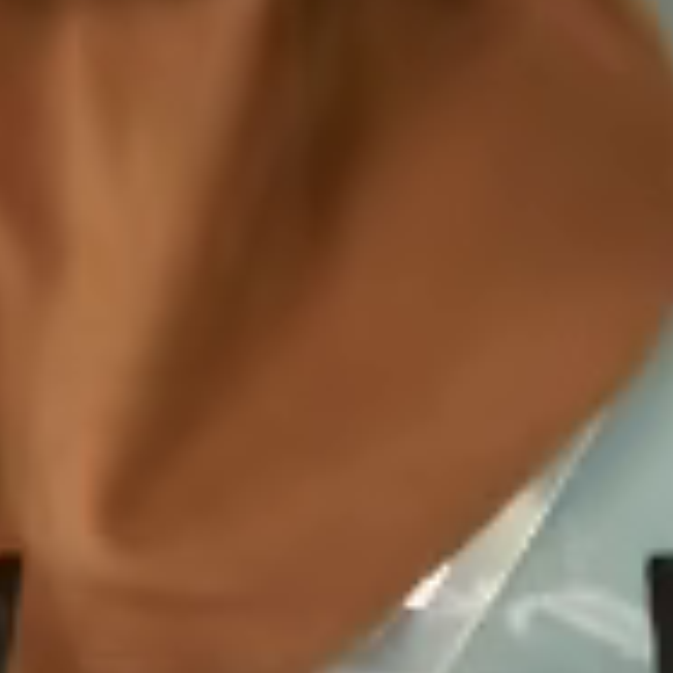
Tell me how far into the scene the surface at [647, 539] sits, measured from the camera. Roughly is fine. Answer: 26 cm, roughly.
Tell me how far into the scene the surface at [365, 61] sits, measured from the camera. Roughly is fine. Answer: 23 cm, roughly.
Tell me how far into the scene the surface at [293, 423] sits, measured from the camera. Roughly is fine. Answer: 25 cm, roughly.
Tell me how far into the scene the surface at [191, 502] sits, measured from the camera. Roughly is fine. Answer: 26 cm, roughly.
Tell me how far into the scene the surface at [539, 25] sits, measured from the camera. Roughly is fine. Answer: 22 cm, roughly.
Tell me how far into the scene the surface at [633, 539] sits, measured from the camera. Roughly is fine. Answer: 26 cm, roughly.
